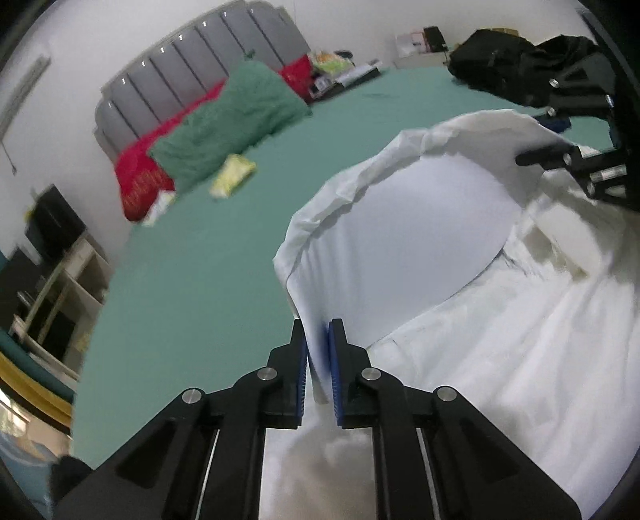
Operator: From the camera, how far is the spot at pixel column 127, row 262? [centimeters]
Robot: 63.4 cm
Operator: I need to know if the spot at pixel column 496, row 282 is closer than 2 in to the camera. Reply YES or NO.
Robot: NO
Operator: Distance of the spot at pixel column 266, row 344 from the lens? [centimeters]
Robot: 17.6 cm
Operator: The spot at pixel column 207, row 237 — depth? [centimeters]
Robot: 37.7 cm
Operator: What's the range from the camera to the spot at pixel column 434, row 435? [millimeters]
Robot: 55 mm
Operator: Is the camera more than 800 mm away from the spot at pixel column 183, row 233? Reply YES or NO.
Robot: NO
